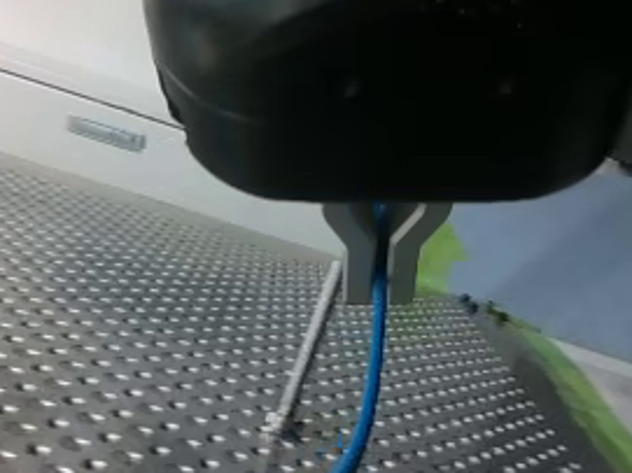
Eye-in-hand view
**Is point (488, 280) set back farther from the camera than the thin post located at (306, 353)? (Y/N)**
Y.

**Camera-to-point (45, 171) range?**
0.662 metres.

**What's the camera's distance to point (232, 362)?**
0.378 metres.

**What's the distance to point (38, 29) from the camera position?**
1.348 metres.

